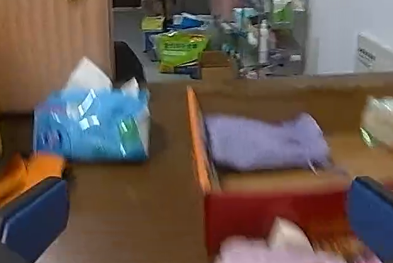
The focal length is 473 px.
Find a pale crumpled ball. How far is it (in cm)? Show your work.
Position in the image: (386, 122)
Opposite edges: (383, 146), (388, 97)
Size in the image = √((388 − 383)² + (146 − 97)²) = 49 px
True size ≈ 6.0 cm
Depth = focal length × true size ÷ size in the image = 473 × 6.0 ÷ 49 = 57.9 cm
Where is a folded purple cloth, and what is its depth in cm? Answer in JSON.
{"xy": [263, 141], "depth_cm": 51.8}
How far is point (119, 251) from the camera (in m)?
0.38
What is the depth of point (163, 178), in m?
0.50
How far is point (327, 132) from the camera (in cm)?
59.1
